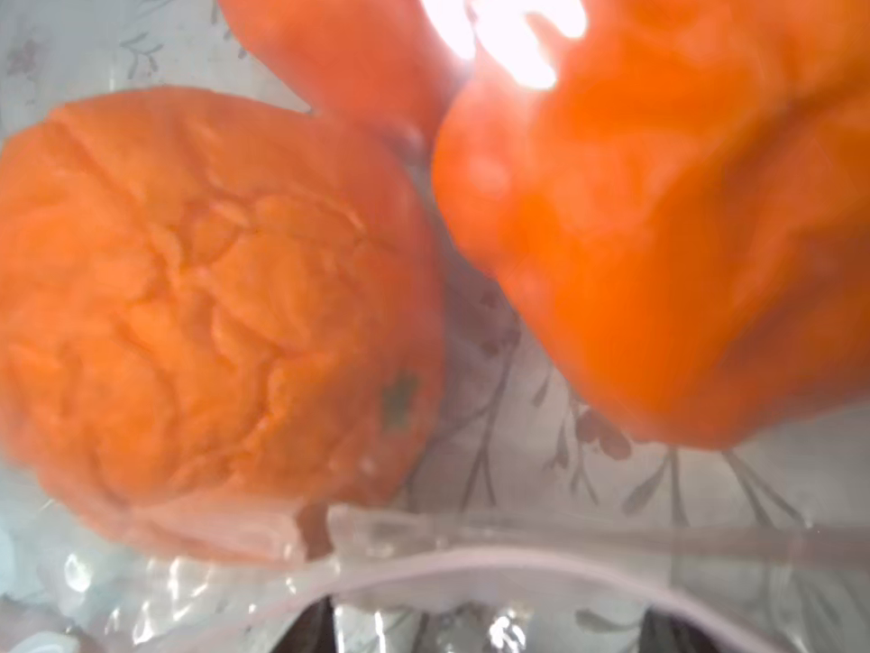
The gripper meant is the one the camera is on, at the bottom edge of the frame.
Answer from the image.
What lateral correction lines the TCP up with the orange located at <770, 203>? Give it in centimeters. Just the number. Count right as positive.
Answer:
+2.9
